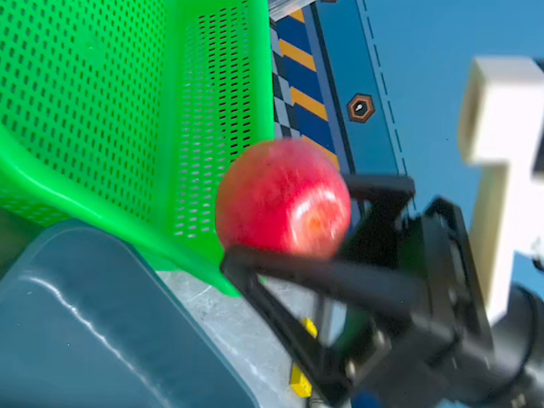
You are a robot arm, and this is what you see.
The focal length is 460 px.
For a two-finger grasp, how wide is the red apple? 59 millimetres
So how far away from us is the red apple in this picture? 192 millimetres
